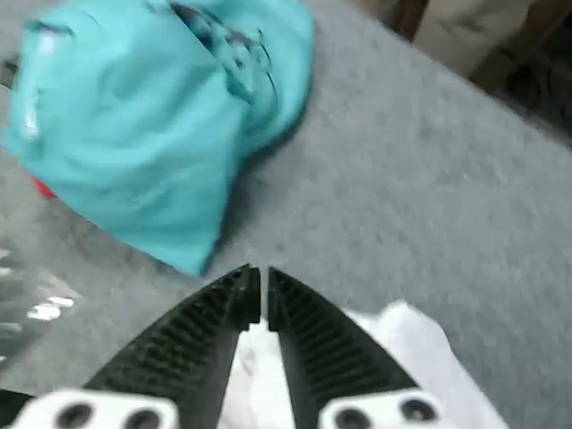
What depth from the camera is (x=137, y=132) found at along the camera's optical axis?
9.47 inches

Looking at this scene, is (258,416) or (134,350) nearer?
(134,350)

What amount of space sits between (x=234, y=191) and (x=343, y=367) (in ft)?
0.809

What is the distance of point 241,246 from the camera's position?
12.35 inches

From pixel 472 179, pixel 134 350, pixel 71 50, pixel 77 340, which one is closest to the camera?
pixel 134 350

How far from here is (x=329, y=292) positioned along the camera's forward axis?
0.306 metres

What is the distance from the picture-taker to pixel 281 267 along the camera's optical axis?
1.016 feet

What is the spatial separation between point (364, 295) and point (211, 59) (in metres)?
0.193

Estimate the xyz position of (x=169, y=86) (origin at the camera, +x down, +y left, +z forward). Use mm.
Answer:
(-75, 68, 244)

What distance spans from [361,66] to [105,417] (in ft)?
1.118

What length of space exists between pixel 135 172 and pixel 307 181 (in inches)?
5.28

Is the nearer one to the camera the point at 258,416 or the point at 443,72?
the point at 258,416

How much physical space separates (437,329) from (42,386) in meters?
0.274

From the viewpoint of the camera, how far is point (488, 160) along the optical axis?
0.337m

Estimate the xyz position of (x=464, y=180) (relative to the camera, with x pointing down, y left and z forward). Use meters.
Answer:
(-0.027, -0.141, 0.332)

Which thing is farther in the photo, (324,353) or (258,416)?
(258,416)

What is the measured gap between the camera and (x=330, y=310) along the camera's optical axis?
0.356ft

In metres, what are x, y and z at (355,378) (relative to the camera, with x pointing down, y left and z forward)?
(0.033, -0.014, 0.086)

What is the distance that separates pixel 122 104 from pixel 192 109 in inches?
1.56

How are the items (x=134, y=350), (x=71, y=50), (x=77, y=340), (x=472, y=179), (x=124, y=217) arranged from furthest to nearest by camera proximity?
(x=472, y=179)
(x=77, y=340)
(x=124, y=217)
(x=71, y=50)
(x=134, y=350)

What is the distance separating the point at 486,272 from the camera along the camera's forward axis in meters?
0.314

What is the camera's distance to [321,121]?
0.342m

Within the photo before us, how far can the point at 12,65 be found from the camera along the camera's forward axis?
34.9 centimetres
